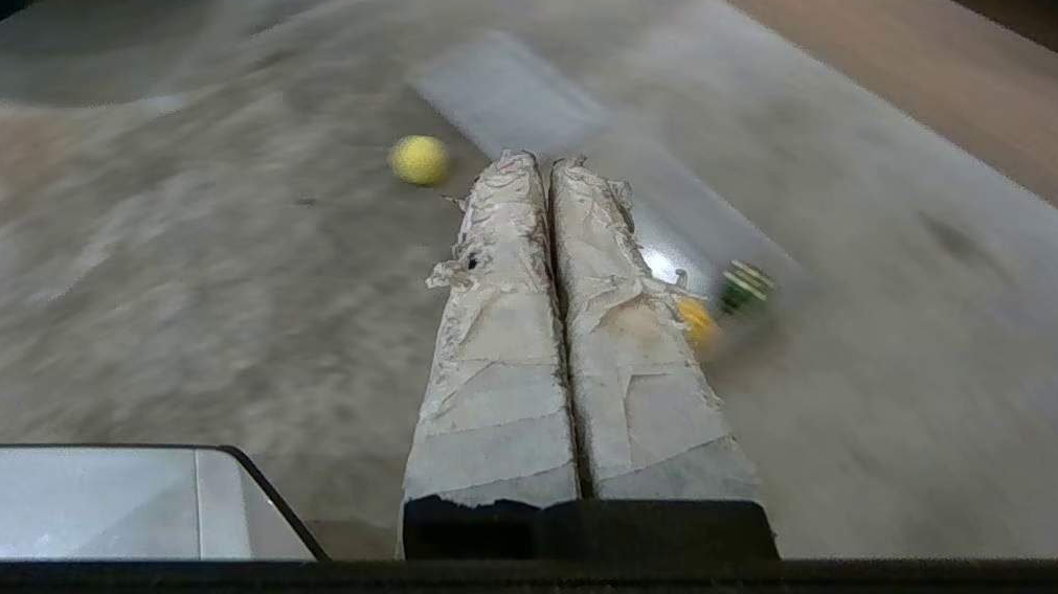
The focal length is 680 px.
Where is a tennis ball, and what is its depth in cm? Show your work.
Position in the image: (421, 161)
Edges: (388, 161), (448, 161)
Size in pixels = 448 - 388 = 60 px
True size: about 8.2 cm
Distance = focal length * true size / size in pixels = 680 * 8.2 / 60 = 92.9 cm
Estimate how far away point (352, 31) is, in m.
1.17
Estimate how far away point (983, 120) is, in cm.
98.8
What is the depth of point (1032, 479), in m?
0.69
